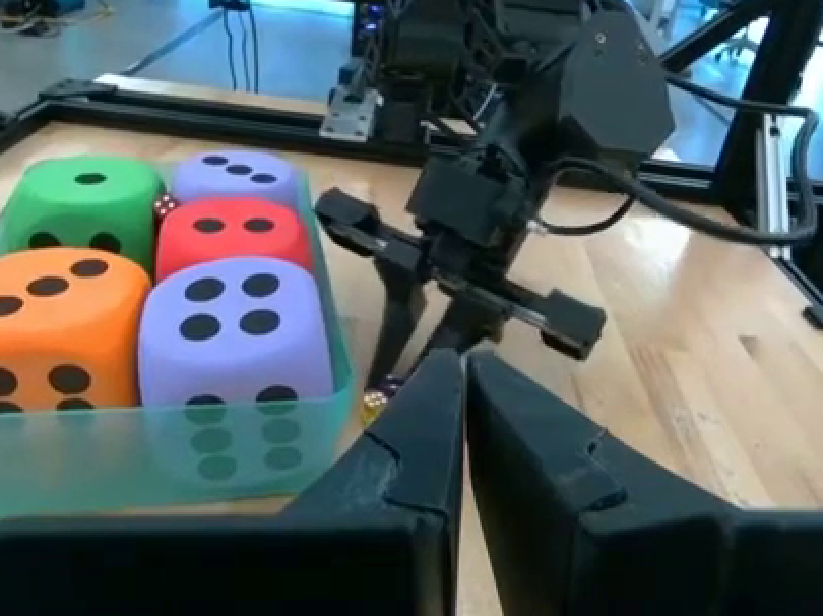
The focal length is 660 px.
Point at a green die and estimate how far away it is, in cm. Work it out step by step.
Location: (86, 196)
Opposite edges: (12, 196), (153, 217)
Size in pixels = sqrt((153 - 12)**2 + (217 - 196)**2) = 143 px
Real size ~ 7.8 cm
Distance = focal length * real size / size in pixels = 660 * 7.8 / 143 = 36.0 cm
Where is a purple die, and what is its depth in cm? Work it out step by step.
Location: (230, 328)
Opposite edges: (142, 332), (325, 327)
Size in pixels = sqrt((325 - 142)**2 + (332 - 327)**2) = 183 px
Real size ~ 7.7 cm
Distance = focal length * real size / size in pixels = 660 * 7.7 / 183 = 27.8 cm
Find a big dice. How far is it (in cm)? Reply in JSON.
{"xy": [37, 332], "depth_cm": 27.3}
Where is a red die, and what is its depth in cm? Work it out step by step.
Location: (218, 228)
Opposite edges: (158, 242), (306, 230)
Size in pixels = sqrt((306 - 158)**2 + (242 - 230)**2) = 148 px
Real size ~ 7.9 cm
Distance = focal length * real size / size in pixels = 660 * 7.9 / 148 = 35.2 cm
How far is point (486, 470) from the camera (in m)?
0.091
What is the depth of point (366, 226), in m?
0.404
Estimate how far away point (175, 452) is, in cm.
28.0
